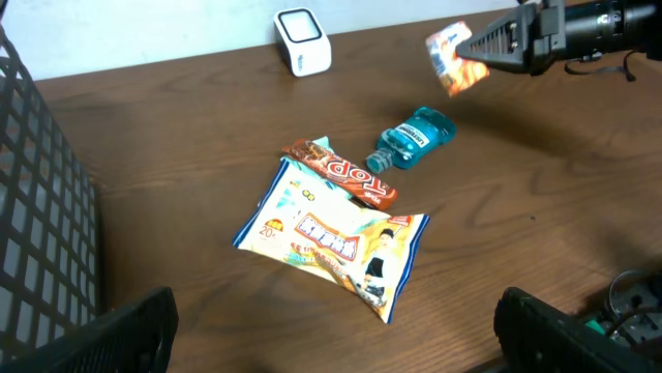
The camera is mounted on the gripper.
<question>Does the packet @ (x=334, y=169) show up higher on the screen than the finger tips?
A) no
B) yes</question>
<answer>B</answer>
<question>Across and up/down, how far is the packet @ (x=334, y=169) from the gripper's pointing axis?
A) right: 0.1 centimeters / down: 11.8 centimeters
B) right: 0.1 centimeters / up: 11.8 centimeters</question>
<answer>A</answer>
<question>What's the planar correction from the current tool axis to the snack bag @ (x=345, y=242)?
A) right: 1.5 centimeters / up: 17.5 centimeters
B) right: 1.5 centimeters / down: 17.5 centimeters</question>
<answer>B</answer>
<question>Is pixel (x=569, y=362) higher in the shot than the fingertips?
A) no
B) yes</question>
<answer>A</answer>
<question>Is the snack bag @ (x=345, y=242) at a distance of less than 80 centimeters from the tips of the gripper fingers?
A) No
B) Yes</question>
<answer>B</answer>
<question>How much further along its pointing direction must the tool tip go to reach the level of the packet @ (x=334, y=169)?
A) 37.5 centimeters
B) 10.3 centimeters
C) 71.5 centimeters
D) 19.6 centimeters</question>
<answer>A</answer>
